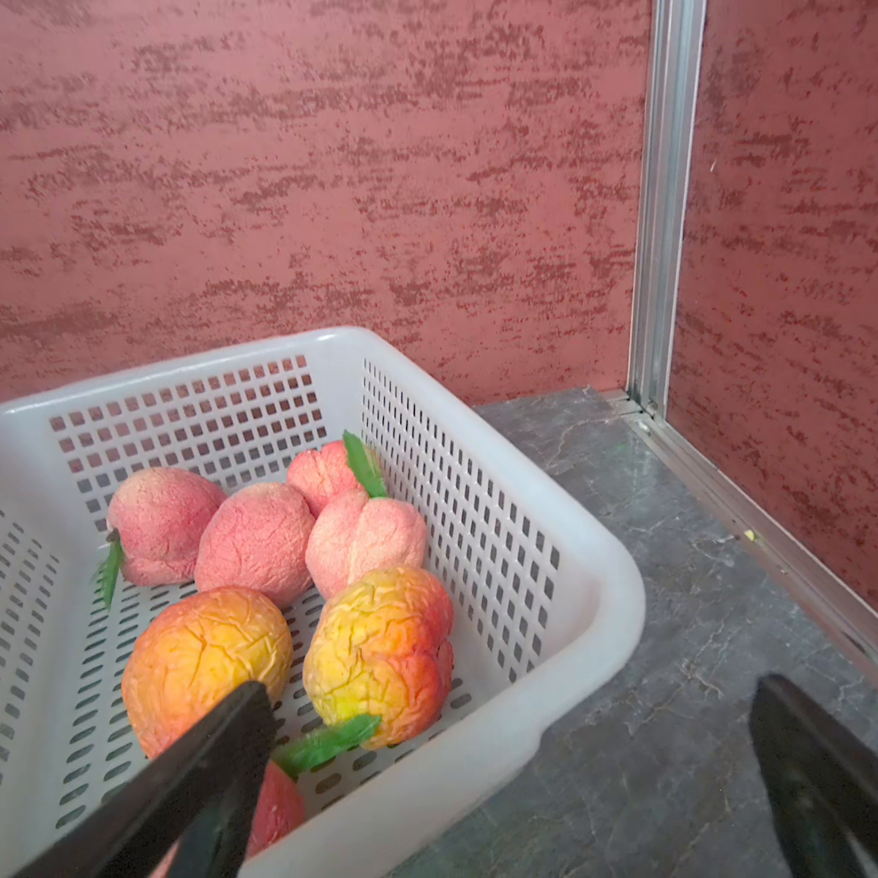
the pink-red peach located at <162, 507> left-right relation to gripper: left
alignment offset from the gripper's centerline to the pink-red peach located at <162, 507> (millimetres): 199 left, 77 down
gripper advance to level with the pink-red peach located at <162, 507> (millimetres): 172
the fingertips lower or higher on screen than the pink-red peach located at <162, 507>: lower
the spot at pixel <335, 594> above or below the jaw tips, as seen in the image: above
